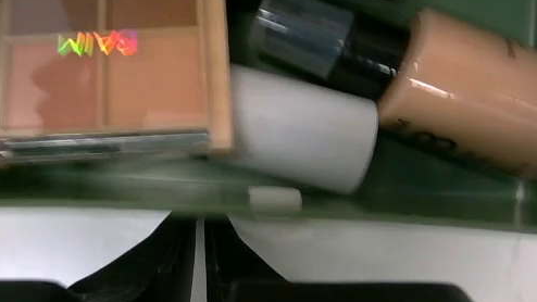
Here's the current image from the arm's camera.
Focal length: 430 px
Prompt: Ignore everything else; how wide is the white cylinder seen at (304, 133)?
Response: Approximately 1.1 in.

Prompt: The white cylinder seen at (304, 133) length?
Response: Maybe 1.6 in.

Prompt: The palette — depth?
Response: That's 4.5 in.

